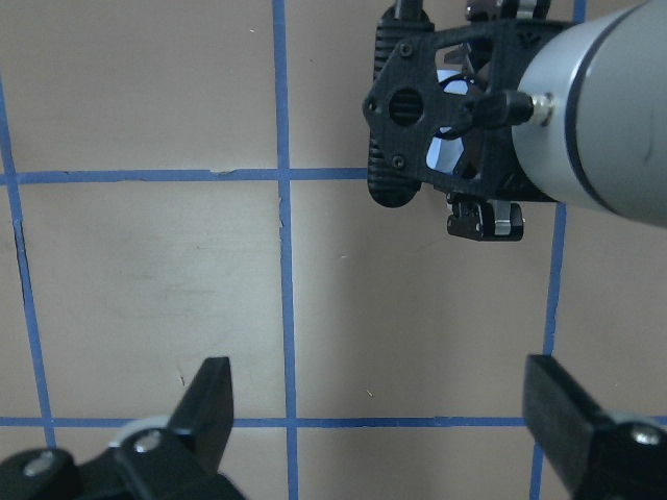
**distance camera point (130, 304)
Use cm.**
44.5 cm.

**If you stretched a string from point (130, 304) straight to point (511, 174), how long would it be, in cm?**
36.5 cm.

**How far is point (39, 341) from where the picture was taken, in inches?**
17.9 in.

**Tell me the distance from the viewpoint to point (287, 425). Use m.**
0.469 m.

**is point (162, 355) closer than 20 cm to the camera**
No.

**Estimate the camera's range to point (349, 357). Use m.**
0.453 m.

